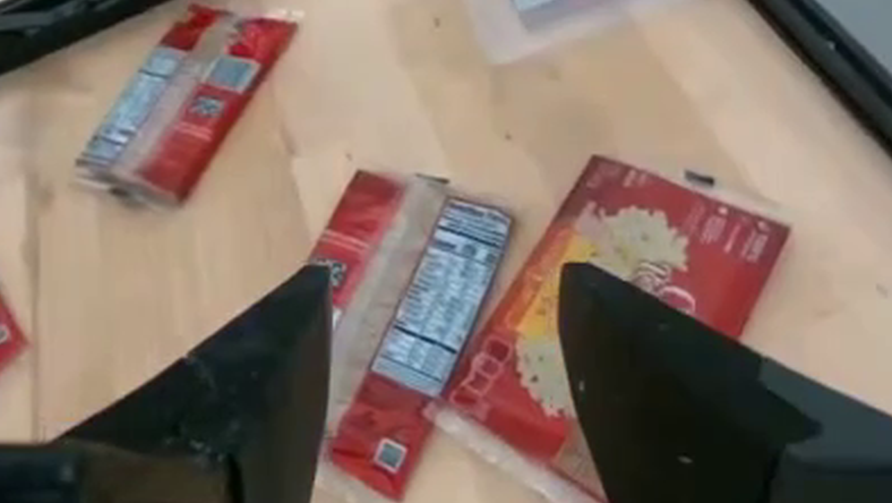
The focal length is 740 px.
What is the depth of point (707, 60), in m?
0.428
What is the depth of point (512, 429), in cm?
33.9
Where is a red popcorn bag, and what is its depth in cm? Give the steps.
Position in the image: (191, 91)
Endpoints: (120, 196), (239, 17)
Size in the image = √((239 - 120)² + (196 - 17)²) = 215 px
Actual size ≈ 16.0 cm
Distance = focal length × actual size / size in the image = 740 × 16.0 / 215 = 55.1 cm
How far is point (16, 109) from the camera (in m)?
0.589
